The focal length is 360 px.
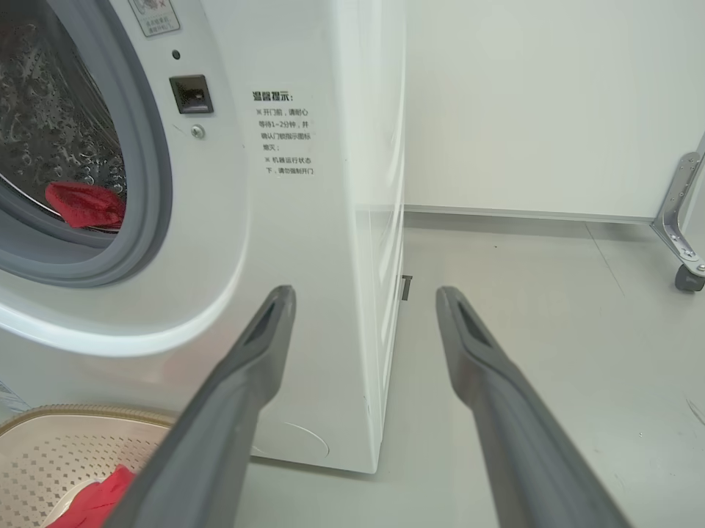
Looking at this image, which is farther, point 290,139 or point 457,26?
point 457,26

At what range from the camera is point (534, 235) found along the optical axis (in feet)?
2.809

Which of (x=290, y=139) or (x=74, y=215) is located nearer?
(x=290, y=139)

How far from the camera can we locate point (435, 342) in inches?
24.11

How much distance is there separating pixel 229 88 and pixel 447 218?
2.718 ft

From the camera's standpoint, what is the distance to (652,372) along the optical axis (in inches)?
21.35

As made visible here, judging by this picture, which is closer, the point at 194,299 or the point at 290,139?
the point at 290,139

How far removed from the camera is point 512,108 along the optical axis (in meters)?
0.682

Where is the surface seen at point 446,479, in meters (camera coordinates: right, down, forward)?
(0.114, 0.264, 0.438)

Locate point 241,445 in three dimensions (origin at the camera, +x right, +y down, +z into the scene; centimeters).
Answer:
(-2.0, 3.3, 6.5)

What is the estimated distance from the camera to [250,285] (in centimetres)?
25.9

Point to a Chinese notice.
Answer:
[284, 136]

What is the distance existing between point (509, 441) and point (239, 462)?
4.8 centimetres

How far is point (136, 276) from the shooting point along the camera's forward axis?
0.302m

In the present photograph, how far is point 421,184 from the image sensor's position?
816 mm

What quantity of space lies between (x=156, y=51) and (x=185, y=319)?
21.5 centimetres

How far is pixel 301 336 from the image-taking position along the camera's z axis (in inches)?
11.25

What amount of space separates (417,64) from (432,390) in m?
0.574

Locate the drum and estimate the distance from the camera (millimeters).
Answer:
(28,125), 464 millimeters
